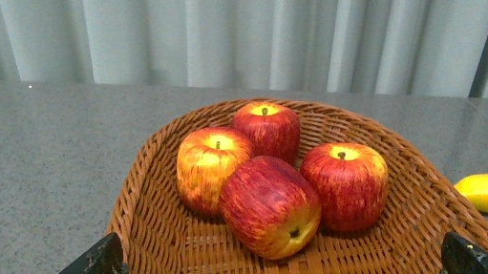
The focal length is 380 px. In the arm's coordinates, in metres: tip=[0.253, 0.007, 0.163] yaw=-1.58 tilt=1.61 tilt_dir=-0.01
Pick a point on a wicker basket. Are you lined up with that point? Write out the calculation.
Wicker basket: at (155, 240)
Going straight down, the gripper lands: below the image
Offset right in the image ≈ -0.067 m
Offset up in the image ≈ 0.131 m
Image right, in the arm's axes = (cos(yaw), sin(yaw)) = (cos(-1.58), sin(-1.58)) = (-0.009, -1.000)
Image up, in the arm's axes = (-sin(yaw), cos(yaw)) = (1.000, -0.009)
Move = offset right · image right + offset up · image up = -0.067 · (-0.009, -1.000) + 0.131 · (1.000, -0.009) = (0.132, 0.066) m
New position = tip + move = (0.253, 0.007) + (0.132, 0.066) = (0.385, 0.073) m
Length of the move = √(0.132² + 0.066²) = 0.148 m
Lined up (within 0.02 m)? 0.148 ≥ 0.02, so no
